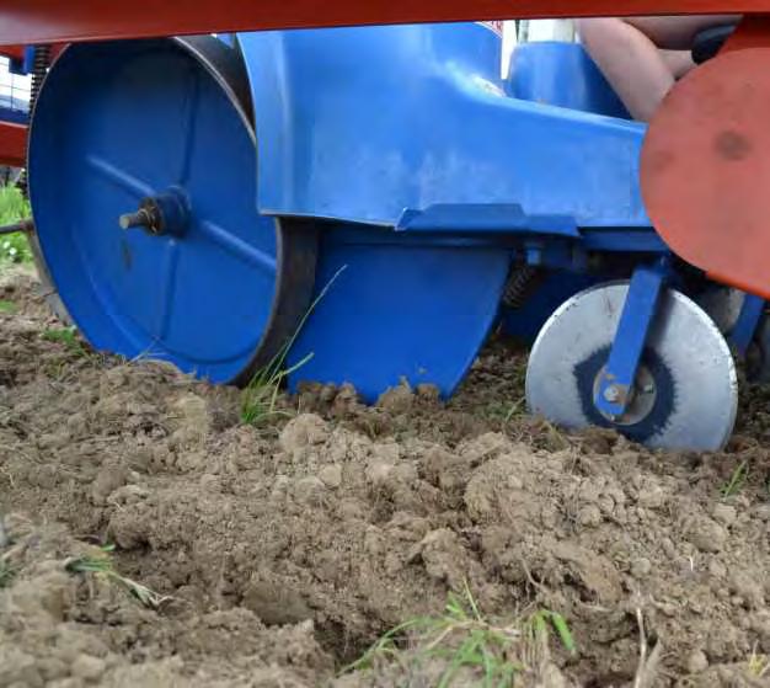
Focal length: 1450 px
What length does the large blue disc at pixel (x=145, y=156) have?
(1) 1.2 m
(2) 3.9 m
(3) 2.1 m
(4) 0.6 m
4
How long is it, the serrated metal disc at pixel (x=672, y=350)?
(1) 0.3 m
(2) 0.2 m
1
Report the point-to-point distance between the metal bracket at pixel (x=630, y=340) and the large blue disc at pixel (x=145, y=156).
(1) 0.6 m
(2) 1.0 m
2
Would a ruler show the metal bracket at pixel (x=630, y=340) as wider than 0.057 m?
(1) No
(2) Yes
1
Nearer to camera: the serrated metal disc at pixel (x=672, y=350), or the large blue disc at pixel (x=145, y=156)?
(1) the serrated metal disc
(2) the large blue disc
1
